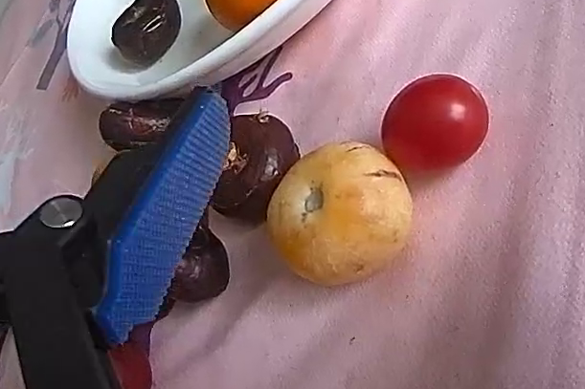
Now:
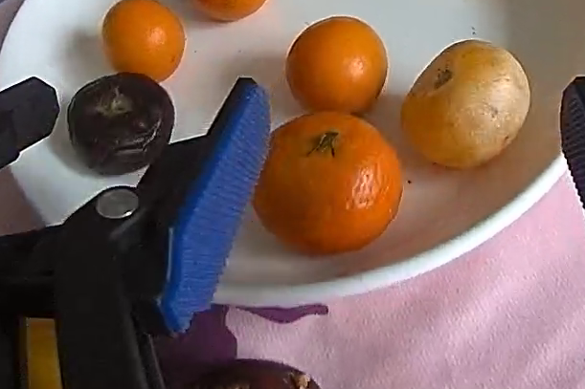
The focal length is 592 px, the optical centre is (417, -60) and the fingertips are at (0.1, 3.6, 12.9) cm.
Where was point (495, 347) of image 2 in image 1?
[401, 50]
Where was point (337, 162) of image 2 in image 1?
out of view
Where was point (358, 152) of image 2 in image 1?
out of view
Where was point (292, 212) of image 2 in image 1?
out of view
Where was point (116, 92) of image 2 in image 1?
[136, 7]
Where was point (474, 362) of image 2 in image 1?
[389, 66]
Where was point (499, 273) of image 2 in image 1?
[396, 0]
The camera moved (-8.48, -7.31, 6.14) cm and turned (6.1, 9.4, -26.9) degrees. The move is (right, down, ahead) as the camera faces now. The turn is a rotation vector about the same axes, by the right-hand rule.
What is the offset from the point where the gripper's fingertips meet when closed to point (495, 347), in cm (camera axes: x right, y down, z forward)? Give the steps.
Same point in image 1: (401, 50)
Lens distortion: too large to triangulate
Depth by eye ≈ 14.2 cm
Right of the camera ≈ 2.3 cm
Down from the camera ≈ 11.9 cm
From the fingertips = (right, down, depth) - fingertips = (2.3, 11.9, 14.2) - (0.1, 3.6, 12.9) = (2.2, 8.3, 1.3) cm
Would the fingertips close on that exact spot? no
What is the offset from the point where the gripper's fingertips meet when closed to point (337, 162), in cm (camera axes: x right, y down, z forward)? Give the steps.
Same point in image 1: out of view, so can't triangulate
Depth by eye ≈ 15.2 cm
Right of the camera ≈ -2.2 cm
Down from the camera ≈ 6.1 cm
From the fingertips = (right, down, depth) - fingertips = (-2.2, 6.1, 15.2) - (0.1, 3.6, 12.9) = (-2.3, 2.5, 2.3) cm
Would the fingertips close on that exact spot? no
